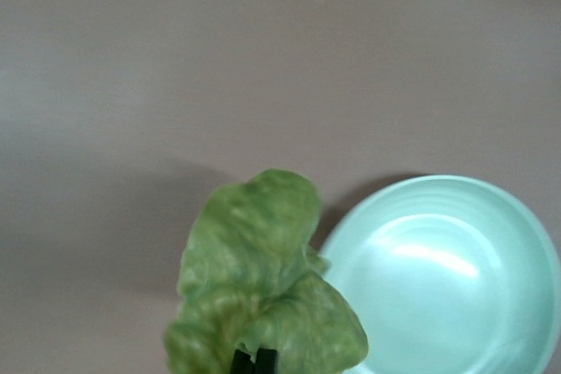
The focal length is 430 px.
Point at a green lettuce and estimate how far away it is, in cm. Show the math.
Location: (252, 289)
Edges: (169, 326), (321, 274)
Apparent size = √((321 − 169)² + (326 − 274)²) = 161 px
True size ≈ 6.4 cm
Depth = focal length × true size ÷ apparent size = 430 × 6.4 ÷ 161 = 17.1 cm
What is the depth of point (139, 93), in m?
0.30
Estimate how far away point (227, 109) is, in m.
0.31
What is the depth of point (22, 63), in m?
0.29
